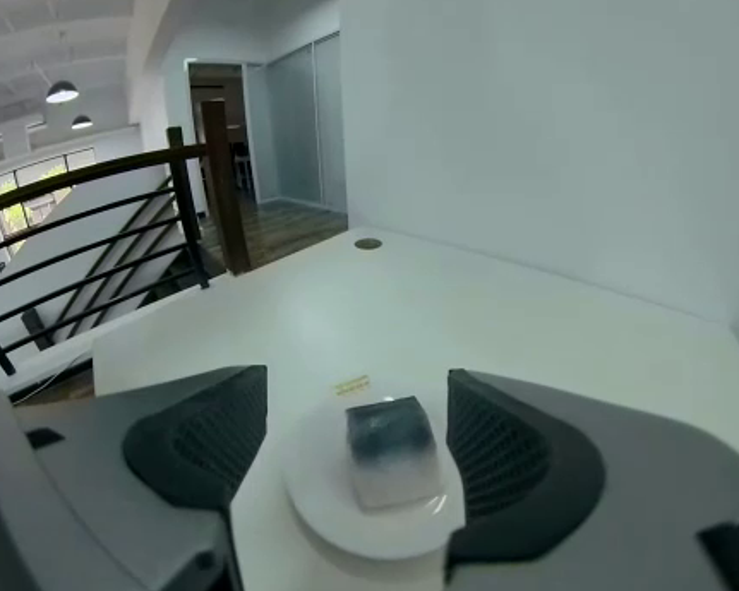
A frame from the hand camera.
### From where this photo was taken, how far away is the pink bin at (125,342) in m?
The camera can't see the pink bin from here.

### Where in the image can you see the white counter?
(498,307)

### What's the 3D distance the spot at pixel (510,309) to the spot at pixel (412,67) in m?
It comes to 0.479 m.

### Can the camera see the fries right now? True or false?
False

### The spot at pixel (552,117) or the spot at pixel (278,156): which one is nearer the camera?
Looks like the spot at pixel (552,117).

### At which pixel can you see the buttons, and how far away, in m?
I can't find the buttons in this picture.

